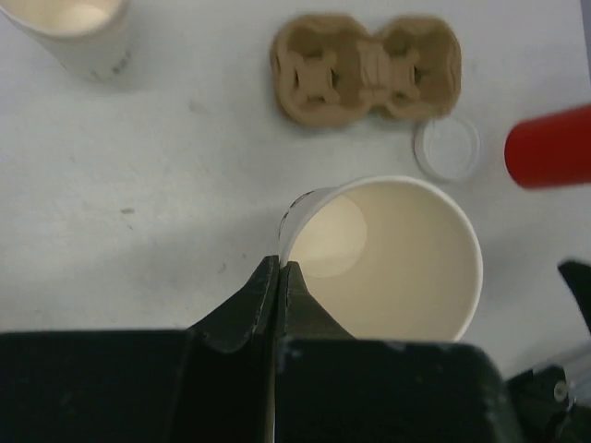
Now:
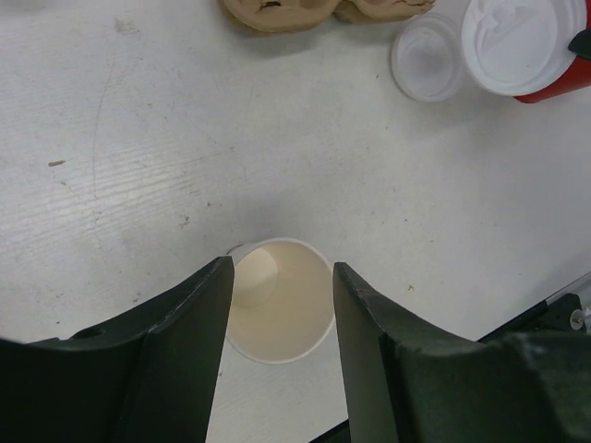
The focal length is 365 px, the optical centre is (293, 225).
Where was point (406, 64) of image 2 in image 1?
[424, 151]
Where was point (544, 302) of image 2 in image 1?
[530, 370]
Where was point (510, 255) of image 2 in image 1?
[503, 324]
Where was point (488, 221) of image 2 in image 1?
[485, 292]
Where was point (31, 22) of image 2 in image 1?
[126, 100]
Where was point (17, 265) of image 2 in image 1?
[84, 291]
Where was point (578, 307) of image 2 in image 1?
[562, 379]
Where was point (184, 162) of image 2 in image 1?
[228, 219]
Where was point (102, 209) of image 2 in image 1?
[157, 252]
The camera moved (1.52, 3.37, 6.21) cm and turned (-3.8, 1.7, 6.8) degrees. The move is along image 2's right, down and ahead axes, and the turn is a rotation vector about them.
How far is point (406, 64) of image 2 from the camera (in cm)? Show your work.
In image 1: (424, 151)
Lens distortion: small
Without the rotation = (424, 151) rotated by (3.8, -1.7, -6.8) degrees = (403, 112)
Parallax in y = 112 − 64 = 48 px
Pixels from centre = 112 − 225 = -113 px
Depth = (focal length × move down − pixels from centre × move ahead) ÷ parallax = (365 × 3.37 − (-113) × 6.21) ÷ 48 = (1230.05 − (-701.73)) ÷ 48 = 1931.78 ÷ 48 = 40.2 cm
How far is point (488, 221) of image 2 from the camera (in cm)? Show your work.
In image 1: (485, 292)
Lens distortion: small
Without the rotation = (485, 292) rotated by (3.8, -1.7, -6.8) degrees = (475, 245)
Parallax in y = 245 − 221 = 24 px
Pixels from centre = 245 − 225 = 20 px
Depth = (focal length × move down − pixels from centre × move ahead) ÷ parallax = (365 × 3.37 − 20 × 6.21) ÷ 24 = (1230.05 − 124.2) ÷ 24 = 1105.85 ÷ 24 = 46.1 cm
